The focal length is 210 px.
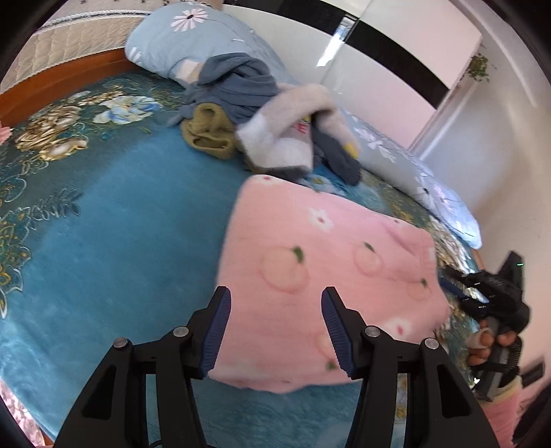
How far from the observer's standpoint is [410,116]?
137.3cm

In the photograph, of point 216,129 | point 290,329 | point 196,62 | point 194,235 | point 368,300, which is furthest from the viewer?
point 196,62

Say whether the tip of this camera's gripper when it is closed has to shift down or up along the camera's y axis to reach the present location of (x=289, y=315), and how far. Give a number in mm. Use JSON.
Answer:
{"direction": "down", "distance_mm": 30}

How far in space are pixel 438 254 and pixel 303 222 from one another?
0.53m

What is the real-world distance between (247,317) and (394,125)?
2028mm

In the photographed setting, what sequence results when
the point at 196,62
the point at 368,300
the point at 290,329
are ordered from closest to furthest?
the point at 290,329
the point at 368,300
the point at 196,62

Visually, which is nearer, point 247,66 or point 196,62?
point 247,66

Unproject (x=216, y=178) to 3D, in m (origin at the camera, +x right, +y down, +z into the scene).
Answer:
(-0.092, -0.093, 0.324)

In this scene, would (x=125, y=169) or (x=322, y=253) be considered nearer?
(x=322, y=253)

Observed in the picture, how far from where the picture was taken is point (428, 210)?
68.5 cm

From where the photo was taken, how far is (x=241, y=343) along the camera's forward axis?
14.4 centimetres

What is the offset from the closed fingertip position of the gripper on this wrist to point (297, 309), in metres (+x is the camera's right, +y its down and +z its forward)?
(0.020, 0.027, 0.040)

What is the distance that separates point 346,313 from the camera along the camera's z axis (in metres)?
0.09

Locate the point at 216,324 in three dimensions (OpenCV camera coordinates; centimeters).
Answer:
(-2.5, 3.8, 8.5)

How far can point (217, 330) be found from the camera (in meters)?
0.09

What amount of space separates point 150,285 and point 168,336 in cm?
14.2

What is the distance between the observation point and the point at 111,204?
215 mm

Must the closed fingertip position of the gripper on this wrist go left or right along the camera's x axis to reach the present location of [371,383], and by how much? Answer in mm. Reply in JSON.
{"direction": "right", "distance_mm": 30}

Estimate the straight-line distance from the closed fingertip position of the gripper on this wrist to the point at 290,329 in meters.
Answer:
0.05

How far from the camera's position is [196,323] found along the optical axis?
0.08 meters

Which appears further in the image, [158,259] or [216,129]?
[216,129]

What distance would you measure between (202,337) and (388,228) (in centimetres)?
28.4

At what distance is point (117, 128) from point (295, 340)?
1.624 feet

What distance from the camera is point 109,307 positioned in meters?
0.15

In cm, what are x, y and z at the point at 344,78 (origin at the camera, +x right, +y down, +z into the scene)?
(57.3, -127.4, 129.0)

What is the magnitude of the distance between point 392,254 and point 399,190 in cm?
53.6

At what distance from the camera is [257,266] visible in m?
0.19
